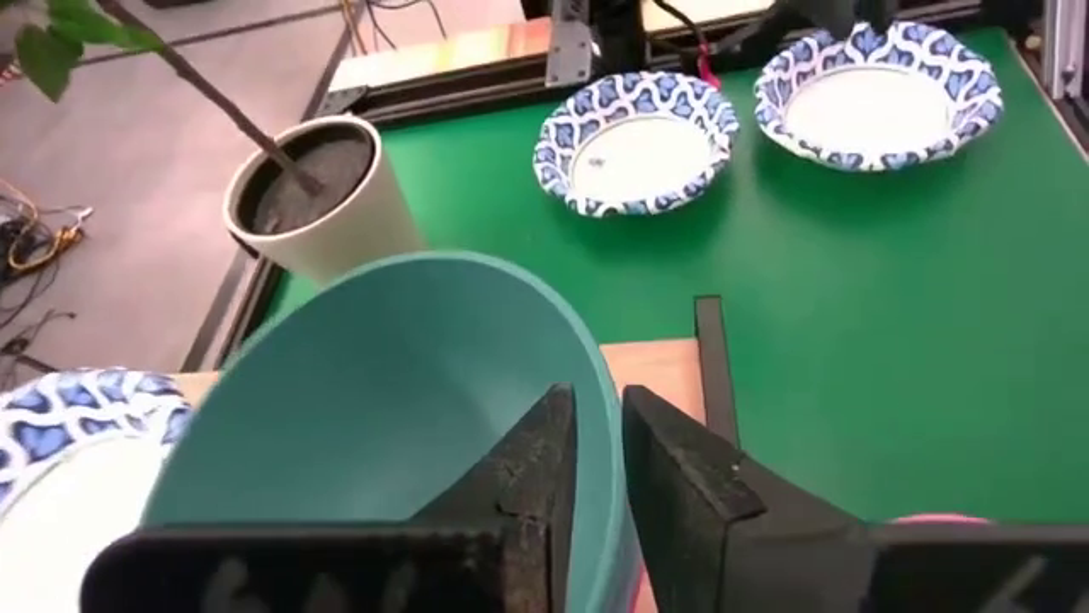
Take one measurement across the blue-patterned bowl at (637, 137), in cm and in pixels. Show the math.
Real size ≈ 17.6 cm
Opposite edges: (536, 146), (731, 140)
Size in pixels = √((731 − 536)² + (146 − 140)²) = 195 px
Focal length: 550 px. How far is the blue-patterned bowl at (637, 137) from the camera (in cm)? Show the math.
Distance from the camera = focal length × real size / size in pixels = 550 × 17.6 / 195 = 49.6 cm
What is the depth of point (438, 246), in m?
0.538
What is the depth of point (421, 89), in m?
0.677
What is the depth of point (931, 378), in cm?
36.0
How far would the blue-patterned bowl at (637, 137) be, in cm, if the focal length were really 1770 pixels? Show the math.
Distance from the camera = focal length × real size / size in pixels = 1770 × 17.6 / 195 = 159.8 cm
